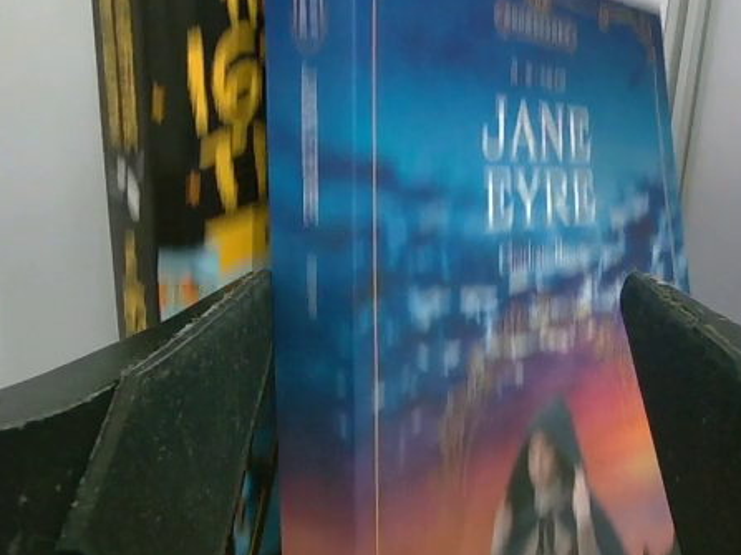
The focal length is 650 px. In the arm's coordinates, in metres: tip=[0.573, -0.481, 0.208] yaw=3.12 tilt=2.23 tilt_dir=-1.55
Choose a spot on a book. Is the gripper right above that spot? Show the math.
Book: at (481, 307)
Spot straight below the gripper: (452, 386)
Gap right in the picture ≈ 0.006 m
Gap up in the picture ≈ 0.013 m
Picture right, in the arm's axes = (cos(yaw), sin(yaw)) = (cos(3.12), sin(3.12)) = (-1.000, 0.022)
Picture up, in the arm's axes = (-sin(yaw), cos(yaw)) = (-0.022, -1.000)
Move = gap right × picture right + gap up × picture up = 0.006 × (-1.000, 0.022) + 0.013 × (-0.022, -1.000) = (-0.006, -0.013) m
New position = tip + move = (0.573, -0.481) + (-0.006, -0.013) = (0.567, -0.494) m
Length of the move = √((-0.006)² + (-0.013)²) = 0.014 m
Lined up (within 0.02 m)? 0.014 < 0.02, so yes
